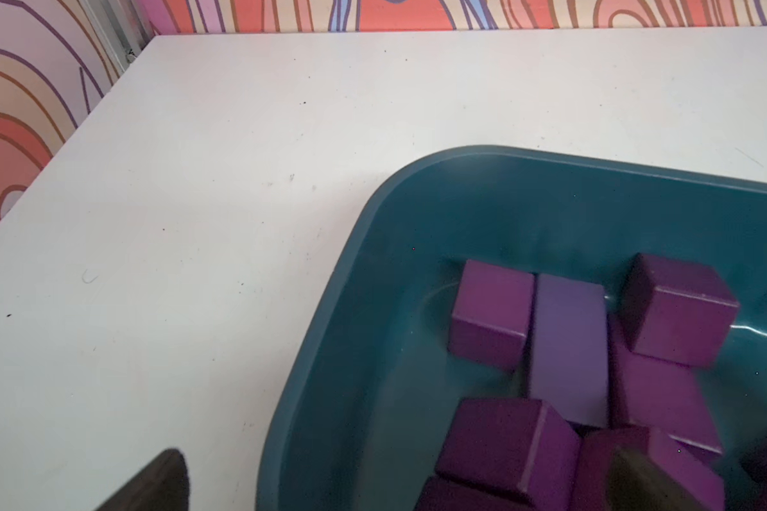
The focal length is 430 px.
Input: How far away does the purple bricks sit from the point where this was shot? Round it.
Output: 14 cm
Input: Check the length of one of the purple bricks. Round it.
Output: 4 cm
